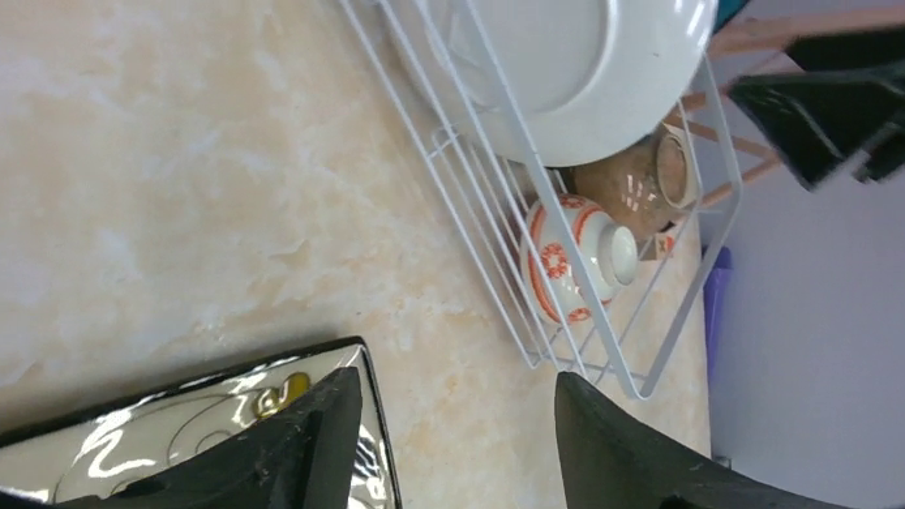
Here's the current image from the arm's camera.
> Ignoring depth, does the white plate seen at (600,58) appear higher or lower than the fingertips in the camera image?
higher
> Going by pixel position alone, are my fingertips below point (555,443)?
no
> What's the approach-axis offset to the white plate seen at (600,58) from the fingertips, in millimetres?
210
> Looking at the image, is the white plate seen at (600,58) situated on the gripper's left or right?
right
